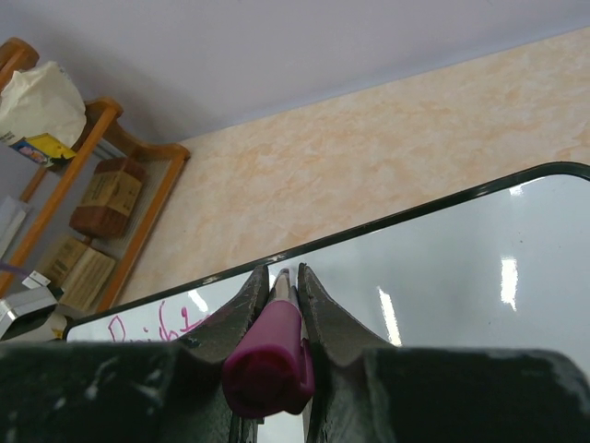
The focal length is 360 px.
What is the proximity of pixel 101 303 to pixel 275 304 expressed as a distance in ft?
2.001

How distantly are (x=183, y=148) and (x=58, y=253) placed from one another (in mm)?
294

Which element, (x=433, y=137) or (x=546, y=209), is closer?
(x=546, y=209)

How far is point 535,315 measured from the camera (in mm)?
170

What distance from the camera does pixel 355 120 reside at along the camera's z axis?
0.535m

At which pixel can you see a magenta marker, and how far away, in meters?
(272,361), 0.065 meters

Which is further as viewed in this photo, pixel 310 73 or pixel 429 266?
pixel 310 73

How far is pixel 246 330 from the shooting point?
84mm

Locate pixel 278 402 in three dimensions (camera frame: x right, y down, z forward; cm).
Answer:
(-0.3, 3.2, 6.5)

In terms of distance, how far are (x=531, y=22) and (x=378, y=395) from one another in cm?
56.8

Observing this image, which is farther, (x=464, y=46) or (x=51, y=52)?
(x=51, y=52)

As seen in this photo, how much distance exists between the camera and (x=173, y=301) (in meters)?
0.269

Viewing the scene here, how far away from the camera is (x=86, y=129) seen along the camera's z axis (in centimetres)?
62.4

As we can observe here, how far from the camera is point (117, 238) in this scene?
0.680 meters

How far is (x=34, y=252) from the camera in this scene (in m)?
0.672

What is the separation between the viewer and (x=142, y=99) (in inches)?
27.87

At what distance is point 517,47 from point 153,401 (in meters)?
0.567

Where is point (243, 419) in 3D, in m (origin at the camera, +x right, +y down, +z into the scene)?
(-0.009, 0.034, 0.063)
